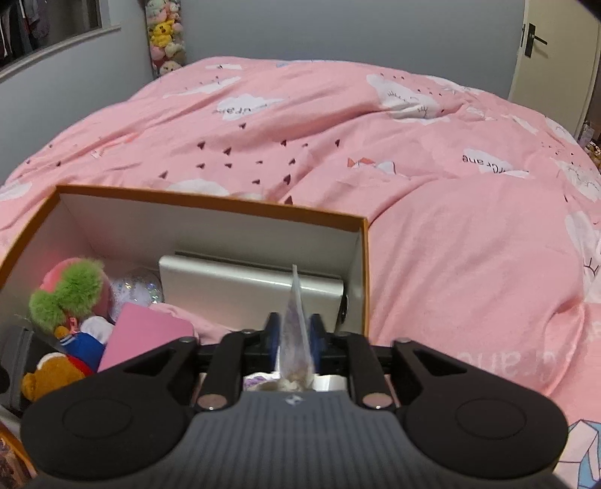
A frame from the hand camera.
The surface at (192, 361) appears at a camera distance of 0.079 meters.
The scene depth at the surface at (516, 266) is 0.183 meters.
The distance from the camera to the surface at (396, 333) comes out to 0.207 meters.
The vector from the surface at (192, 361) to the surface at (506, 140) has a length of 0.820 meters.
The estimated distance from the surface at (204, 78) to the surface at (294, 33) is 1.126 meters.
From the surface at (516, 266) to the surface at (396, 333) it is 0.120 meters.
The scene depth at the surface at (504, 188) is 0.249 meters.
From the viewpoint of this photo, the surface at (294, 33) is 1.448 meters away.
